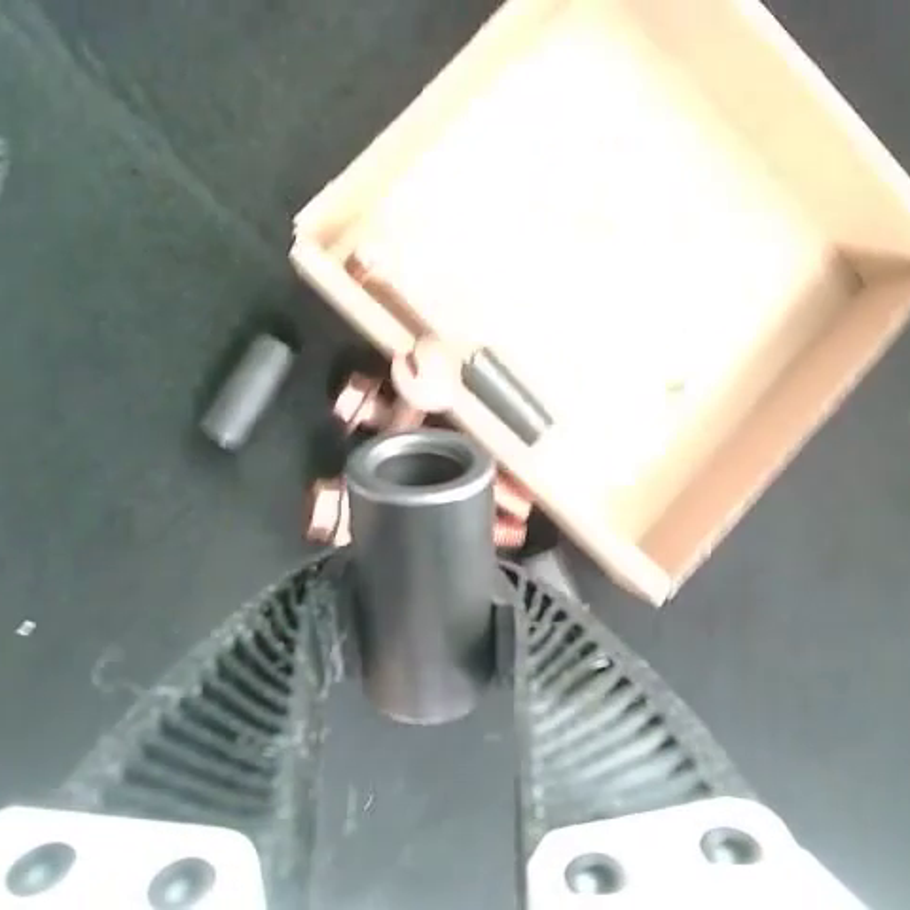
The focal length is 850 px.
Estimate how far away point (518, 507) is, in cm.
28.6
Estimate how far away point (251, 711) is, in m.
0.096
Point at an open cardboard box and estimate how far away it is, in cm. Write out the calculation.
Pixel: (797, 171)
Opposite edges: (451, 62), (820, 422)
Size in pixels = sqrt((820 - 451)**2 + (422 - 62)**2) = 516 px
True size ~ 16.5 cm
Distance from the camera = focal length * true size / size in pixels = 850 * 16.5 / 516 = 27.2 cm
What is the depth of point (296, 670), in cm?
10.5
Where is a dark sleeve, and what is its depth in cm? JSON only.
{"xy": [423, 524], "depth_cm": 11.1}
